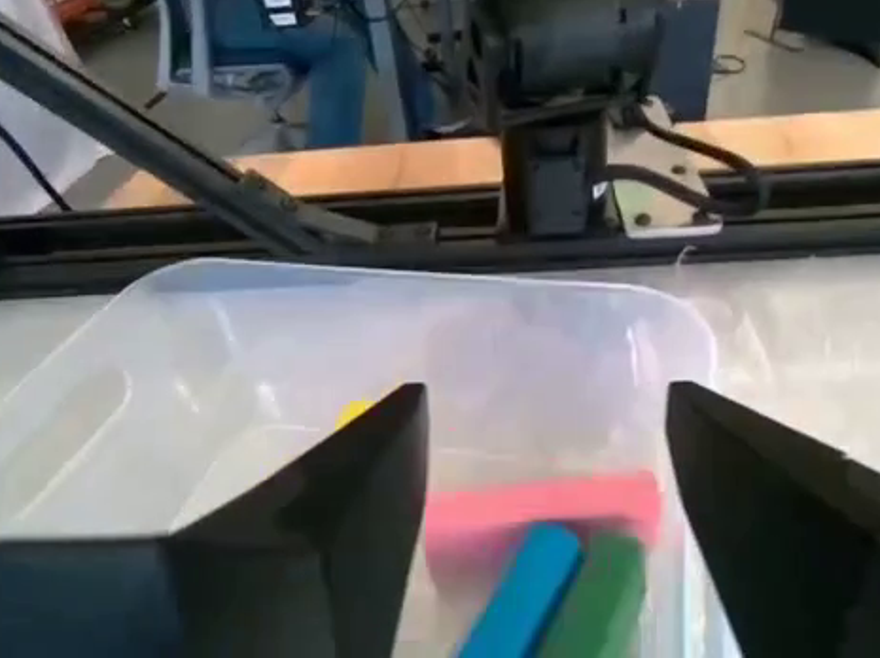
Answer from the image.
Query: Looking through the wrist camera, do I go up or down to face the pink bar seen at column 542, row 502 head-on?
Result: down
Query: Tool tip moves 9 cm along its heading. Still short of the pink bar seen at column 542, row 502 afterwards?
Result: no
